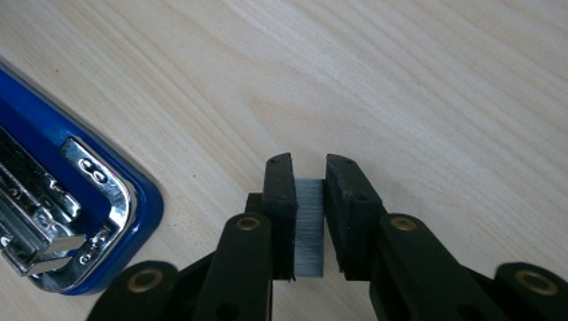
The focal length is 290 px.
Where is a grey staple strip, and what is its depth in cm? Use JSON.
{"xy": [308, 226], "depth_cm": 9.5}
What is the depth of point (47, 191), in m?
0.114
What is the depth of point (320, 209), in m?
0.097
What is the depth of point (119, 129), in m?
0.139
